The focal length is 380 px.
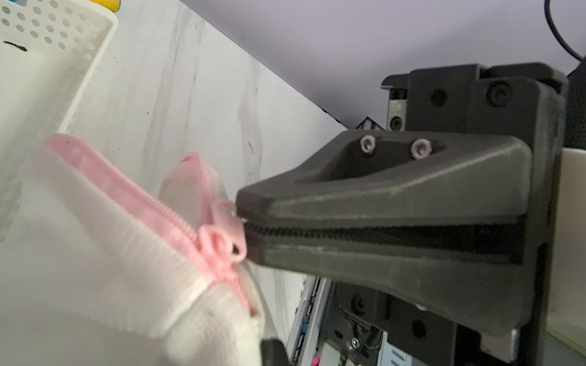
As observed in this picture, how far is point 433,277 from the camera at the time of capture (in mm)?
113

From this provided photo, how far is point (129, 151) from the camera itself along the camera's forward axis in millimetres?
418

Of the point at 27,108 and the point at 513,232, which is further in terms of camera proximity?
the point at 27,108

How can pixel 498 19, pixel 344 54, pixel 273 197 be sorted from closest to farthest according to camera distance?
pixel 273 197, pixel 498 19, pixel 344 54

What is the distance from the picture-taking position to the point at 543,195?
0.124 meters

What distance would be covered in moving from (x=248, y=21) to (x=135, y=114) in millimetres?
317

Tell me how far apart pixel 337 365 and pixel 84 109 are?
38.2cm

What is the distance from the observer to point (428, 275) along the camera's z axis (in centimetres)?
11.2

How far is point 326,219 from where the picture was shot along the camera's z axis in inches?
3.85

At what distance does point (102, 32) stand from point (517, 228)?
1.392 ft

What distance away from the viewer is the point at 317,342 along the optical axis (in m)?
0.438

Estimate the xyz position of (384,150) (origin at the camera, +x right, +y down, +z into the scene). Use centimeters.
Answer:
(3.1, -1.1, 13.9)

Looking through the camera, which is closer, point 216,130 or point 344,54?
point 216,130

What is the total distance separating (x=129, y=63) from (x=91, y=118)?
10.5 cm

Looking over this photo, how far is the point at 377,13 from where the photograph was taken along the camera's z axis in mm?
608

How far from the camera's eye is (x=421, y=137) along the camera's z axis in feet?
0.435

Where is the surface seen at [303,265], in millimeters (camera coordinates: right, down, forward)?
(2, 18, 98)

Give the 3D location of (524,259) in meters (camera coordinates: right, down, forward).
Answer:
(0.067, 0.020, 0.123)

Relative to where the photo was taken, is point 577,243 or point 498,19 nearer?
point 577,243

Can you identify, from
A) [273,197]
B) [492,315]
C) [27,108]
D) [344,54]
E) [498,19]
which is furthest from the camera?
[344,54]

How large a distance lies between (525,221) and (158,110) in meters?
0.435

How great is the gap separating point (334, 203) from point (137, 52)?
1.615 ft

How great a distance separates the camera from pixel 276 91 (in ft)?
2.053
